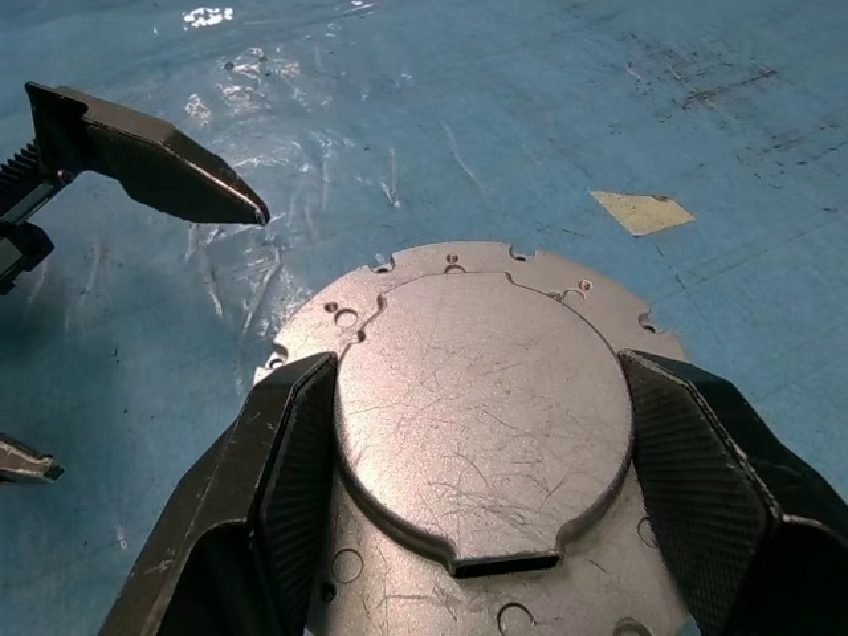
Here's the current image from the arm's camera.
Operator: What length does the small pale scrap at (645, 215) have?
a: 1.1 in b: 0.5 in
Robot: a: 1.1 in
